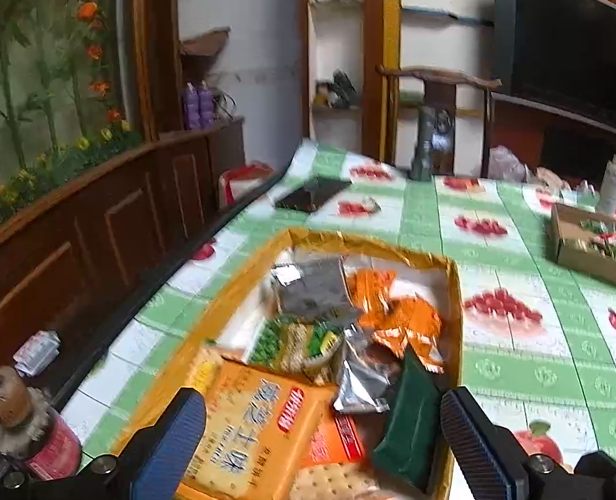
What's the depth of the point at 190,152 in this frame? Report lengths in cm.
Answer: 145.2 centimeters
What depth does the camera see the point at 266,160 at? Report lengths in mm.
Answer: 1889 millimeters
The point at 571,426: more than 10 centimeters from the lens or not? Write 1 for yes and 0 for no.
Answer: 1
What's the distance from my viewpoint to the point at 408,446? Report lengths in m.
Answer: 0.174 meters
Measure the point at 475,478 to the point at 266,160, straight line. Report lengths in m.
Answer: 1.919 meters
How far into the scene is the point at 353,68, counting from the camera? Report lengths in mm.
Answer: 1532 millimeters
